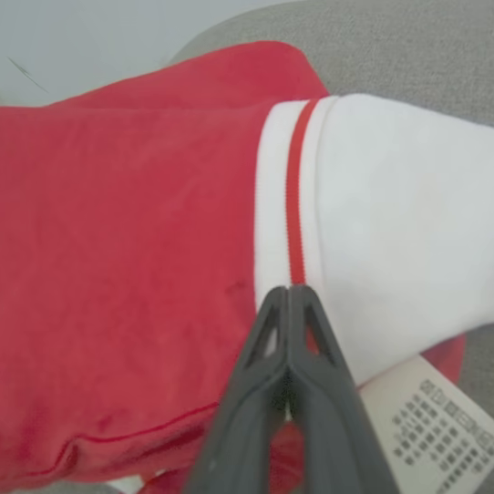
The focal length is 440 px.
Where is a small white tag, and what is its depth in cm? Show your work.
Pixel: (447, 444)
Edges: (366, 385), (477, 487)
Size in the image = sqrt((477 - 366)**2 + (487 - 385)**2) = 151 px
True size ~ 3.2 cm
Depth = focal length * true size / size in the image = 440 * 3.2 / 151 = 9.3 cm
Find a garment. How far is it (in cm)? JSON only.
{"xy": [207, 184], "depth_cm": 13.3}
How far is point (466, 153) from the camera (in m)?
0.127
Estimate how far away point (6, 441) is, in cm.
9.0
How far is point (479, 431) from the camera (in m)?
0.097
